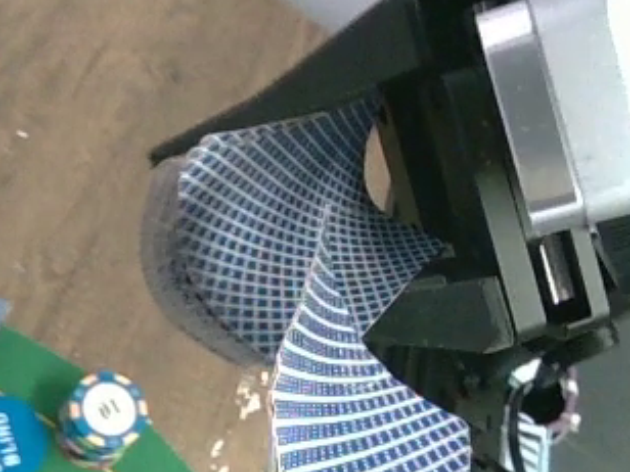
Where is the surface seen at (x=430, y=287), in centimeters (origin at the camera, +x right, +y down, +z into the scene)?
(2.9, 1.3, 20.6)

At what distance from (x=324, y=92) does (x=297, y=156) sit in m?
0.017

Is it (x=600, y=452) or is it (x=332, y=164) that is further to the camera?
(x=600, y=452)

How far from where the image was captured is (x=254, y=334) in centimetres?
17.3

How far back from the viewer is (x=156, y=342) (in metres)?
0.475

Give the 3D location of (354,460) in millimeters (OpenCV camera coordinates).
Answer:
(6, 34, 123)

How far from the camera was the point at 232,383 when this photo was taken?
491mm

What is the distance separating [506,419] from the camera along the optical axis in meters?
0.582

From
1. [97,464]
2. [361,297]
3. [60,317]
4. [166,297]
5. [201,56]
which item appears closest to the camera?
[166,297]

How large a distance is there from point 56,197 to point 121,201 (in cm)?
4.4

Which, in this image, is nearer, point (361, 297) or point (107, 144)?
point (361, 297)

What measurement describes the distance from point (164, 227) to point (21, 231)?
12.72 inches

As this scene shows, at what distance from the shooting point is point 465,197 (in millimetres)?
211

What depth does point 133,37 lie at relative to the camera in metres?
0.594

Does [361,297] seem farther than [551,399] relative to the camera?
No

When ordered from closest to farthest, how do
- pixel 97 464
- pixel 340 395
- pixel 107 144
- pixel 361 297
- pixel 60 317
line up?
pixel 340 395 → pixel 361 297 → pixel 97 464 → pixel 60 317 → pixel 107 144

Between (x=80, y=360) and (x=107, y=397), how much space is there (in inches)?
1.85

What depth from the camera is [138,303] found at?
0.482 metres

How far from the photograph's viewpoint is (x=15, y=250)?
454 millimetres

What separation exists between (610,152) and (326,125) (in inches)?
3.25

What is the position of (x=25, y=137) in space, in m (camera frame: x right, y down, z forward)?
(-0.184, -0.062, 0.497)

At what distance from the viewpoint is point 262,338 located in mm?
174

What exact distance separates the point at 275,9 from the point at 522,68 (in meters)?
0.594
